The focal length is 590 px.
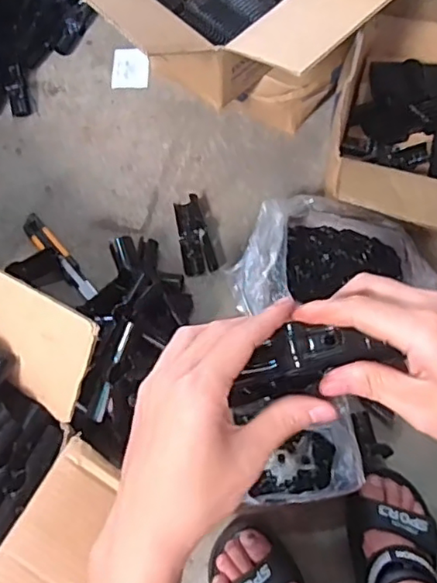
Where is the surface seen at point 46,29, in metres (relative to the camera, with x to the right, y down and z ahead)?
(-0.327, -0.499, 1.079)

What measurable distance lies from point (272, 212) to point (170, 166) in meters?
0.251

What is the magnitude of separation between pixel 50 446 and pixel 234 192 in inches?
19.17

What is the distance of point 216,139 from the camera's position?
1.005 metres

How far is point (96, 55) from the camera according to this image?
3.572ft

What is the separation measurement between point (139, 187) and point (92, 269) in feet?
0.535

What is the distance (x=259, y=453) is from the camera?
35.7cm

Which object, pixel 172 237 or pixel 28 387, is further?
pixel 172 237

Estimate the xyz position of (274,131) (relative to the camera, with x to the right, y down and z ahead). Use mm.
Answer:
(98, -281, 1023)

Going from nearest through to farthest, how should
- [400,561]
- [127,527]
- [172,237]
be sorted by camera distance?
[127,527] < [400,561] < [172,237]

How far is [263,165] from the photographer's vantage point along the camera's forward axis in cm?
98.8

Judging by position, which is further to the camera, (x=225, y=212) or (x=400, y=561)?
(x=225, y=212)

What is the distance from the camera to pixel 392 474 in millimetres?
784

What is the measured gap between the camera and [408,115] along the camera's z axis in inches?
37.18

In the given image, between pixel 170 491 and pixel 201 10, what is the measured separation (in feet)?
2.633

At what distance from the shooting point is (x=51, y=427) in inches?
27.51

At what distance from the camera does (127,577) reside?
0.327 metres

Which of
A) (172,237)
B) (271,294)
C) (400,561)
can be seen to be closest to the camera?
(400,561)

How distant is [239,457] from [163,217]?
2.118 feet

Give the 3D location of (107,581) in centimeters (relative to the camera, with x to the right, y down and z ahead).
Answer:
(-6.0, 15.5, 33.2)

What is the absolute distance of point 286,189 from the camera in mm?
952

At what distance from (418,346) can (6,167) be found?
0.853m

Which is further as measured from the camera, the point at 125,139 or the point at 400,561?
the point at 125,139
